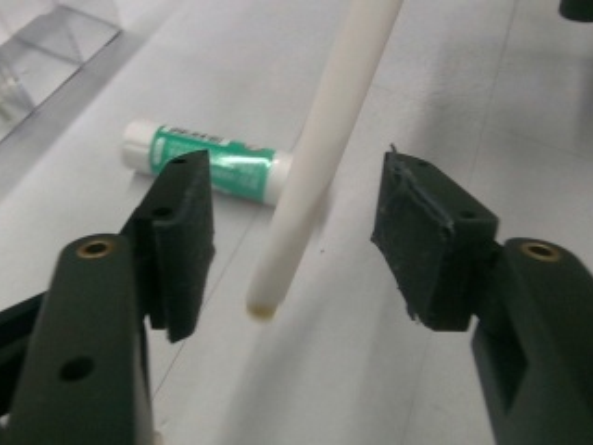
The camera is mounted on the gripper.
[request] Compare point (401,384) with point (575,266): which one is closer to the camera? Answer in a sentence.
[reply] That would be point (575,266).
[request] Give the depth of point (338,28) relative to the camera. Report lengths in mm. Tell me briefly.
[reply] Looks like 272 mm.
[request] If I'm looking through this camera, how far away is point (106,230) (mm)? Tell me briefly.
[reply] Somewhere near 183 mm.
